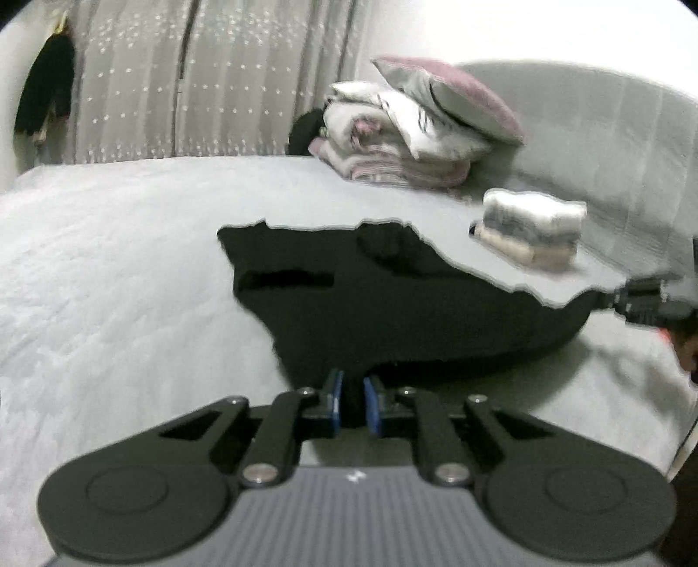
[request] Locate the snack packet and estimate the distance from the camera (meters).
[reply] I don't see a snack packet.
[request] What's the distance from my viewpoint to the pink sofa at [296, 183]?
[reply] I can't see the pink sofa here.
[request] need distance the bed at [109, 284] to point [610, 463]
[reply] It's about 0.425 metres.
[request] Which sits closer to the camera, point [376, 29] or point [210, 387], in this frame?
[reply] Point [210, 387], I think.
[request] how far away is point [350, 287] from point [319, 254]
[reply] They're about 0.097 metres apart.
